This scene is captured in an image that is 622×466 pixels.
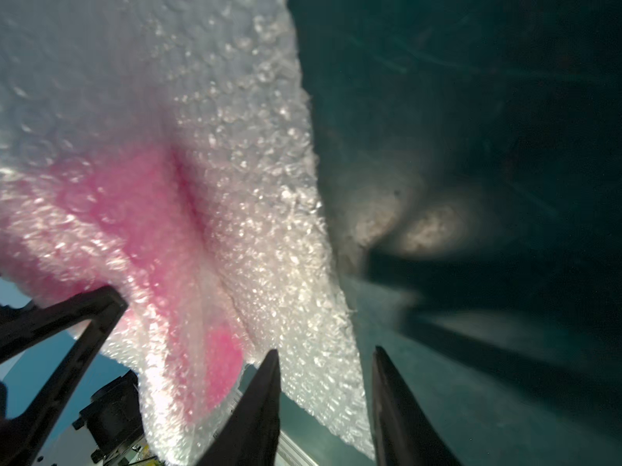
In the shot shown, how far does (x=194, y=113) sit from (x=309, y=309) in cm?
9.4

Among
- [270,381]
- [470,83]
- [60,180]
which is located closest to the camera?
[470,83]

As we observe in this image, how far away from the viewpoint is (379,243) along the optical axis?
0.087 metres

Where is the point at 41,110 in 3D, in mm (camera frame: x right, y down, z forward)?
(-93, -39, 91)

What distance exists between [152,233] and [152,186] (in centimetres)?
2.1

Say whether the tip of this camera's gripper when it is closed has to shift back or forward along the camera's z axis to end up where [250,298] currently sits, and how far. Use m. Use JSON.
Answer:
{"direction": "forward", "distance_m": 0.061}

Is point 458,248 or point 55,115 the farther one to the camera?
point 55,115

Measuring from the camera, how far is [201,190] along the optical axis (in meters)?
0.131

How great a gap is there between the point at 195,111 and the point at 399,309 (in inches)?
4.09

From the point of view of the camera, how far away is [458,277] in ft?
0.245

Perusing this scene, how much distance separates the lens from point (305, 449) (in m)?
0.241

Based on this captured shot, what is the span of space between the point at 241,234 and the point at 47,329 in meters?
0.088

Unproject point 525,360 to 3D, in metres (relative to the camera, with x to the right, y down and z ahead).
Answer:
(0.060, 0.033, 0.072)

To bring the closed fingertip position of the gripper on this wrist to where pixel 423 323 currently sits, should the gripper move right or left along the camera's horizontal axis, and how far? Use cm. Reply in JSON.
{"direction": "right", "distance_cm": 3.1}

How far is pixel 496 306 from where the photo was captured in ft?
0.233

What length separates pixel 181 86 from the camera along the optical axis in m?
0.098

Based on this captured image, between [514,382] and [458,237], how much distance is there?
0.151 ft

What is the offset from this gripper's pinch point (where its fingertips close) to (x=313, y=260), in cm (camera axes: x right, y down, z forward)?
(-0.7, -3.7, 1.3)

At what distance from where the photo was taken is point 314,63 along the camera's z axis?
0.072m

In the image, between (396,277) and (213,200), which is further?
(213,200)

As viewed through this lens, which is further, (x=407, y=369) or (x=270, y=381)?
(x=407, y=369)

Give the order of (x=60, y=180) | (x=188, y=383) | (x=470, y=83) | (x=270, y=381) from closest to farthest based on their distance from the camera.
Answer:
(x=470, y=83) → (x=270, y=381) → (x=60, y=180) → (x=188, y=383)

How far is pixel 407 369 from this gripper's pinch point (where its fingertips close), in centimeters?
3.3

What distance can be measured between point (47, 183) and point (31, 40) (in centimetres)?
4.5

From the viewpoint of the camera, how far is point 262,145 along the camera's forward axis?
93 mm

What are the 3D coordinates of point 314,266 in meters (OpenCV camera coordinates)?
(0.002, 0.013, 0.111)

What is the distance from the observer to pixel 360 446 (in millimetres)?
160
